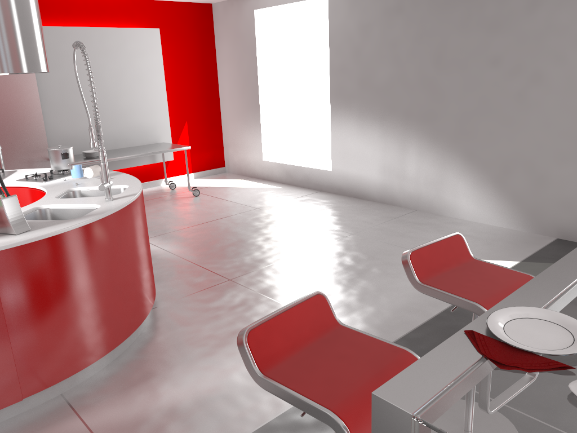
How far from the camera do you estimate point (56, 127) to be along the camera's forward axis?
6.11m

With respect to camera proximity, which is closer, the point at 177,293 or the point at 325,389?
the point at 325,389

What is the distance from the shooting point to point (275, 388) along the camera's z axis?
4.63 ft

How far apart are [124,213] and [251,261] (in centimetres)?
162

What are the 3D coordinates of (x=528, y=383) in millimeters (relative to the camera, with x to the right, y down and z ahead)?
(455, 317, 948)

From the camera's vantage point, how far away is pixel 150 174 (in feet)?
24.3

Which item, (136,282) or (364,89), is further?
(364,89)

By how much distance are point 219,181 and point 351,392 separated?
648 centimetres

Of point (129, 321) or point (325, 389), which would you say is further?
point (129, 321)

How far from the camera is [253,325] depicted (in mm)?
1513

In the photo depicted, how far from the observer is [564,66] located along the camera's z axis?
4223 mm

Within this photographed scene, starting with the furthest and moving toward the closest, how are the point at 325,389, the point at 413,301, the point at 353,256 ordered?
1. the point at 353,256
2. the point at 413,301
3. the point at 325,389

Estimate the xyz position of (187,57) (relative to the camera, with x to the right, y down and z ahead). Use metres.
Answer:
(-1.50, -2.37, 7.47)

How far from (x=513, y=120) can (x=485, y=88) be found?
1.35 ft

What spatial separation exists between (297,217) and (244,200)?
1.11 m

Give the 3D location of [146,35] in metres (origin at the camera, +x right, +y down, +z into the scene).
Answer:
(-1.89, -2.41, 6.67)

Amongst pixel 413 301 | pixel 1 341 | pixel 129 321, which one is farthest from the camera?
pixel 413 301

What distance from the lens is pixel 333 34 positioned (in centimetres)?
598

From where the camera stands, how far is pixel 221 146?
8.16 metres

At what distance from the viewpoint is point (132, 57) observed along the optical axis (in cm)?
660

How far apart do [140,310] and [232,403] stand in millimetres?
968

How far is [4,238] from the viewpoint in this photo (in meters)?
2.38

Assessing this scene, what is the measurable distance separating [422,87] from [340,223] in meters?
1.67
